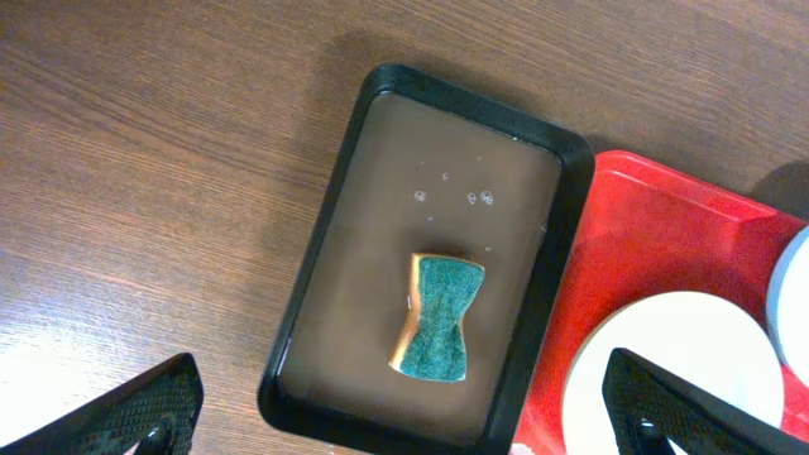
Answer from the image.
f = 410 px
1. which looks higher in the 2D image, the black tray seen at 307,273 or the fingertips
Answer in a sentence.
The black tray seen at 307,273 is higher in the 2D image.
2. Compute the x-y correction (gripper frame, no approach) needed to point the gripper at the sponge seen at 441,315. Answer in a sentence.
The in-plane displacement from the gripper axis to the sponge seen at 441,315 amounts to 2.6 centimeters to the right and 11.8 centimeters down.
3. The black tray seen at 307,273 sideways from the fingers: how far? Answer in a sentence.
Measured left/right from the fingertips, the black tray seen at 307,273 sits 7.4 centimeters to the left.
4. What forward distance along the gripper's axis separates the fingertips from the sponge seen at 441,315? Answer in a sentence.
Projected onto the approach axis, the distance from the fingertips to the sponge seen at 441,315 comes to 17.3 centimeters.
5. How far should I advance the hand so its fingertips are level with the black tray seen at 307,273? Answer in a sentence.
Looking down the gripper's axis, the fingertips are behind the black tray seen at 307,273 by 19.0 centimeters.
